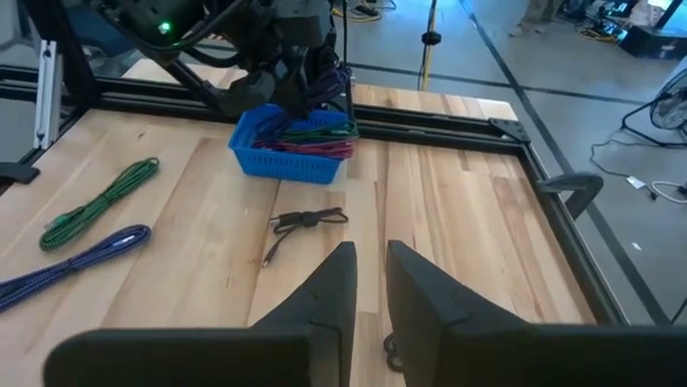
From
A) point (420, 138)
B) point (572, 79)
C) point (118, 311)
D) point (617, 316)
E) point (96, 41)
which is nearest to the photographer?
point (118, 311)

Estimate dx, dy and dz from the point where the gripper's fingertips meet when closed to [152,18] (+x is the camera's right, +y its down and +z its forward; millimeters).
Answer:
(-168, -167, 179)

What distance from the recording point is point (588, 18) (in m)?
3.872

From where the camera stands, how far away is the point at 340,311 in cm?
6.3

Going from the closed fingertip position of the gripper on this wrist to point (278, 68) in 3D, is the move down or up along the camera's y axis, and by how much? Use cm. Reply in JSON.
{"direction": "up", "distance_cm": 15.3}

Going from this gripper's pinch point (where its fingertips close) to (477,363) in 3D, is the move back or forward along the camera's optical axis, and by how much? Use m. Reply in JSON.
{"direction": "back", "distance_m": 0.057}

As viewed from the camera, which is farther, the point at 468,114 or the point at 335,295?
the point at 468,114

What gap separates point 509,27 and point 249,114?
4121 millimetres

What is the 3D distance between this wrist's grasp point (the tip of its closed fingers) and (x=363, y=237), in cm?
33.6

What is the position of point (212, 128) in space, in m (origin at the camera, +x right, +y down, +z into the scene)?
(-0.210, -0.111, 0.565)

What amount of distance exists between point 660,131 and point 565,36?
1768mm

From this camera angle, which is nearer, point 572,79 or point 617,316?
point 617,316

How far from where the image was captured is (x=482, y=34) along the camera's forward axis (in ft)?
11.458

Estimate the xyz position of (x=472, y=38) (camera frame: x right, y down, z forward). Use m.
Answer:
(1.296, -1.554, 3.396)

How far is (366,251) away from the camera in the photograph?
16.89 inches

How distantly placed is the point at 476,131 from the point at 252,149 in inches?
15.99

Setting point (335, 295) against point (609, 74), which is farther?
point (609, 74)

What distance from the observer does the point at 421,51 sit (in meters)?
3.069

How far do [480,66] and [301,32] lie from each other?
9.962 feet

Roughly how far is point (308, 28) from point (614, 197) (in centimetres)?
222.9

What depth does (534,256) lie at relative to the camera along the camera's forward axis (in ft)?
1.480

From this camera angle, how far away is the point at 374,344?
35.0 cm

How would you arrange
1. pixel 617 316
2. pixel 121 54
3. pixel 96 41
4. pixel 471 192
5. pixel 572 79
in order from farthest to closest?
1. pixel 572 79
2. pixel 121 54
3. pixel 96 41
4. pixel 471 192
5. pixel 617 316

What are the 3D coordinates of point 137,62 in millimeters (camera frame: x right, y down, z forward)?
(-401, -264, 681)

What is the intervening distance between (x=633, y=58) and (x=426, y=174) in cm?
424.5

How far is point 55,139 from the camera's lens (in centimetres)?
50.5

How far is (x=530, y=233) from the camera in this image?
47.8 cm
